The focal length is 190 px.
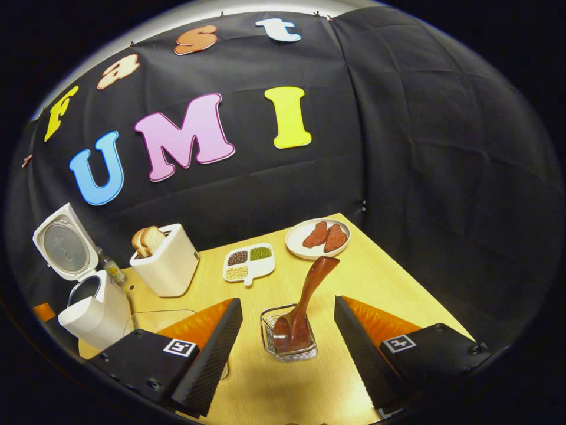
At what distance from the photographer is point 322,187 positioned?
81.8 cm

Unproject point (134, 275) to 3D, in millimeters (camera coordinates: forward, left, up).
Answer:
(541, 606, -284)

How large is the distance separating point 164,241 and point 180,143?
40.6 cm

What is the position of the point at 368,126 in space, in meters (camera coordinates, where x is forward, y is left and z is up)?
(0.736, -0.400, 0.461)

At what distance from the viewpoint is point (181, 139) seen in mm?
573

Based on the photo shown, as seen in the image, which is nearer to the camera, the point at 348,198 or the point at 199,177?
the point at 199,177

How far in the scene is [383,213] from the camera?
848mm

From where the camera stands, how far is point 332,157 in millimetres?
792

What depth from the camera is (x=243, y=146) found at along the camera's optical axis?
2.180ft

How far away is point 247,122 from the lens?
638 mm

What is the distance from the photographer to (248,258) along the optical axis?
0.542 m

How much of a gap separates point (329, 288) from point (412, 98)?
0.861 m

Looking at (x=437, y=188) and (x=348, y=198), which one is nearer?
(x=437, y=188)

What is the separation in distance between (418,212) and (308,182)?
1.702 ft

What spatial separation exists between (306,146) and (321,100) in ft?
0.880

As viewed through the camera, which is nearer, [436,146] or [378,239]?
[436,146]

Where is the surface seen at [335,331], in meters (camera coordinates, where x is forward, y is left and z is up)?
(0.267, -0.093, -0.242)

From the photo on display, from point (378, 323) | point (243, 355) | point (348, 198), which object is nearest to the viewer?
point (378, 323)

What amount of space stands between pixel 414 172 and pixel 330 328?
0.735 m

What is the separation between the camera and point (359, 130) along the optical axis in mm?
795

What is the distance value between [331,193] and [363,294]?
1.939 feet

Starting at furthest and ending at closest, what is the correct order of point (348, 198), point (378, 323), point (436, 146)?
point (348, 198), point (436, 146), point (378, 323)

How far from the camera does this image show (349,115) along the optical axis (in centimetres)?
75.5
